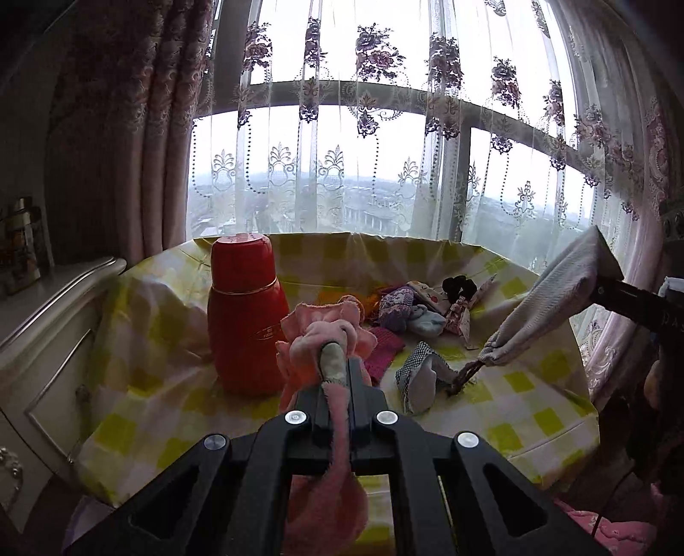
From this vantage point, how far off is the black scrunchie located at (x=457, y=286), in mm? I'd say 580 millimeters.
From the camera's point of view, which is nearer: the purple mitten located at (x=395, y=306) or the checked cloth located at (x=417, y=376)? I'd say the checked cloth.
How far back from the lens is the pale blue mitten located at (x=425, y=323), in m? About 0.510 meters.
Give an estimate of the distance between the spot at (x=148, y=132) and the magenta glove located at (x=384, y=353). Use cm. 62.4 centimeters
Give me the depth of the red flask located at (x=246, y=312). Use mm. I'd say 326 millimeters.
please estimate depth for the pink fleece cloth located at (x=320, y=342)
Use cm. About 12.2 centimeters from the camera.
